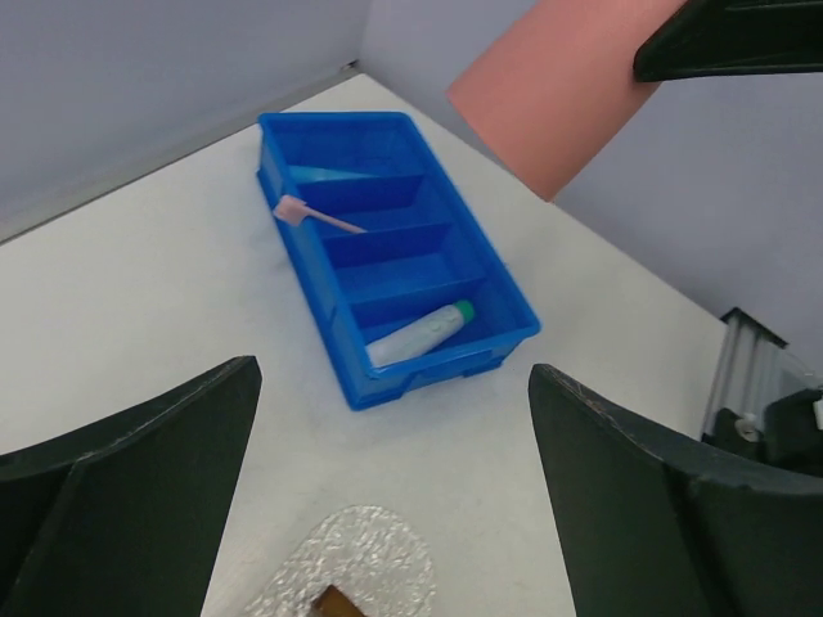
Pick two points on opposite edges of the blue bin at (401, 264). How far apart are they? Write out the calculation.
Actual size ≈ 20.5 cm
Opposite edges: (298, 274), (466, 206)
Size in pixels = √((466 - 298)² + (274 - 206)²) = 181 px
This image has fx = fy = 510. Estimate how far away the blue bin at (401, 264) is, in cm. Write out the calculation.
Depth = focal length · actual size / size in pixels = 510 · 20.5 / 181 = 57.8 cm
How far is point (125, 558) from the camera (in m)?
0.08
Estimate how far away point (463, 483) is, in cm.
48.5
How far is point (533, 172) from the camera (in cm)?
23.3
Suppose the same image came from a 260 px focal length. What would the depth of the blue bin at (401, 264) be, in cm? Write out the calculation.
Depth = focal length · actual size / size in pixels = 260 · 20.5 / 181 = 29.4 cm
